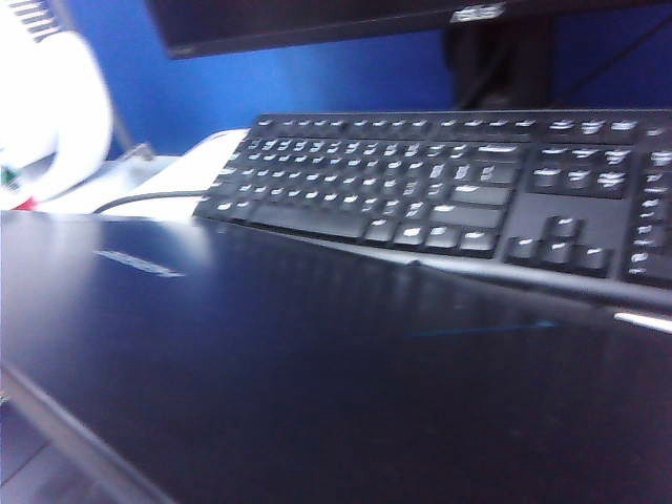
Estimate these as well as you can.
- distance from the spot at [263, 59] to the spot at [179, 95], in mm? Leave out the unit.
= 197
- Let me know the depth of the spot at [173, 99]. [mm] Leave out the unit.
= 744
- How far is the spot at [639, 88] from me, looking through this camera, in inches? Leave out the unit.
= 16.2
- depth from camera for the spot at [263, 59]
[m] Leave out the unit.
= 0.602
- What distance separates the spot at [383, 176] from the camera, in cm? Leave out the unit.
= 37.6
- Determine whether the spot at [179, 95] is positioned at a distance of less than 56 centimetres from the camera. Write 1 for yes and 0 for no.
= 0
